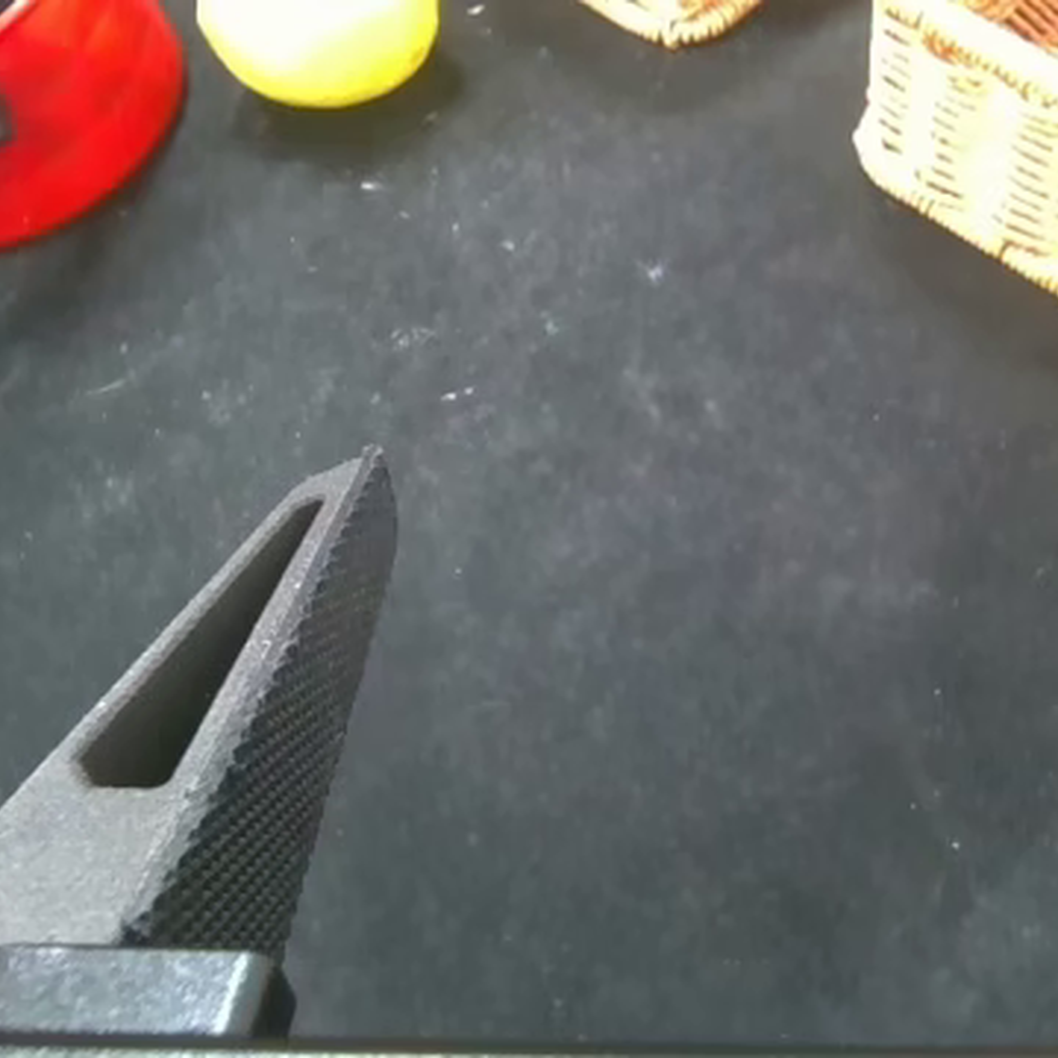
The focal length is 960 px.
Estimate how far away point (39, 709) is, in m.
0.274
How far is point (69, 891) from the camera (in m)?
0.069
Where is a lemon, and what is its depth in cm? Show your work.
Pixel: (318, 54)
Opposite edges: (218, 54), (427, 54)
Size in the image = 427 − 218 = 209 px
Actual size ≈ 7.1 cm
Distance from the camera = focal length × actual size / size in the image = 960 × 7.1 / 209 = 32.6 cm
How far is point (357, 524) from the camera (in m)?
0.114
